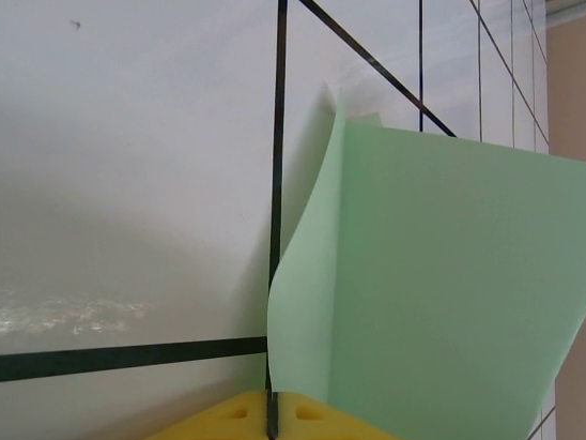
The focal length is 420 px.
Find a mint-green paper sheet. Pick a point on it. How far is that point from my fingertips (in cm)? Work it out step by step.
Where the fingertips would meet: at (272, 413), depth ≈ 9.4 cm
Mint-green paper sheet: at (443, 268), depth ≈ 11.3 cm
Forward = object depth − fingertip depth = 11.3 − 9.4 = 1.9 cm
Right of the fingertips ≈ 4.6 cm
Down from the fingertips ≈ -3.2 cm
Distance = √(forward² + right² + down²) = √(1.9² + 4.6² + (-3.2)²) = 5.9 cm
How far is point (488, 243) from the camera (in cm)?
11.0
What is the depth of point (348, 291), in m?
0.124
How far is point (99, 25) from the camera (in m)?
0.076
